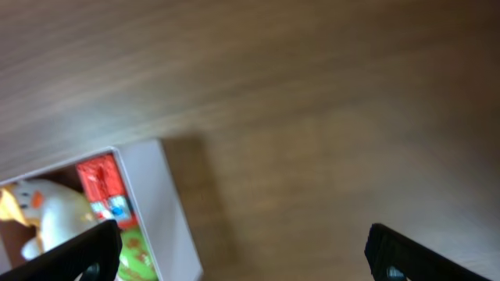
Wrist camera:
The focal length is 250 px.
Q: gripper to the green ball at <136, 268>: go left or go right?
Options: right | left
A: left
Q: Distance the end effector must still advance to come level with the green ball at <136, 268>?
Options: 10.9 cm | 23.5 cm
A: 10.9 cm
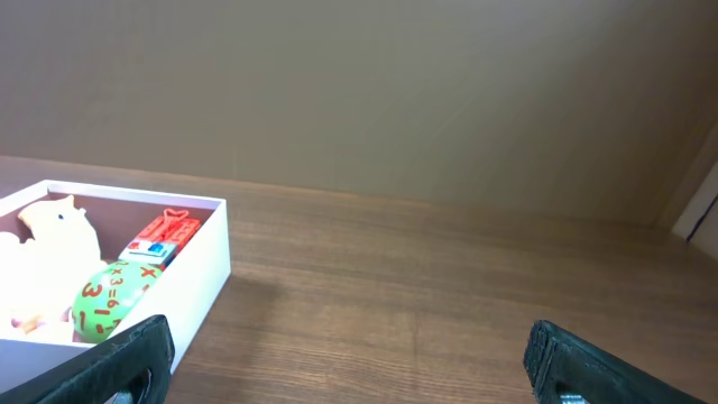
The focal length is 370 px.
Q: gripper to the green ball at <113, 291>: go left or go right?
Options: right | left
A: left
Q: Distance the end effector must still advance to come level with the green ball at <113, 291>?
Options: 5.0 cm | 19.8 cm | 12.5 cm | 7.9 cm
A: 12.5 cm
